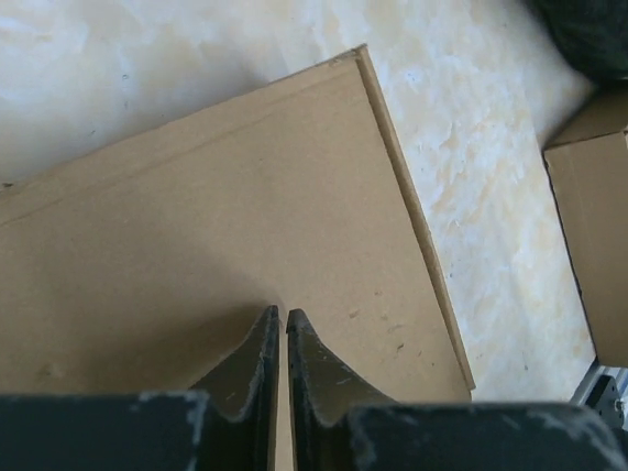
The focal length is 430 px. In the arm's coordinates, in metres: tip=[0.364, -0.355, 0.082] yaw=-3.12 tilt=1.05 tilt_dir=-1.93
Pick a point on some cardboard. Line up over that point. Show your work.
Cardboard: pixel (590, 165)
Spot straight below the gripper: (270, 318)
Gap right in the picture ~ 0.340 m
Gap up in the picture ~ 0.119 m
Picture right, in the arm's axes = (cos(yaw), sin(yaw)) = (cos(-3.12), sin(-3.12)) = (-1.000, -0.022)
Picture up, in the arm's axes = (-sin(yaw), cos(yaw)) = (0.022, -1.000)
Move = gap right * picture right + gap up * picture up = 0.340 * (-1.000, -0.022) + 0.119 * (0.022, -1.000) = (-0.337, -0.126) m
Goal = tip + move = (0.364, -0.355) + (-0.337, -0.126) = (0.027, -0.481) m
Distance to move = sqrt((-0.337)**2 + (-0.126)**2) = 0.360 m
Lined up already (within 0.02 m)? 0.360 >= 0.02, so no
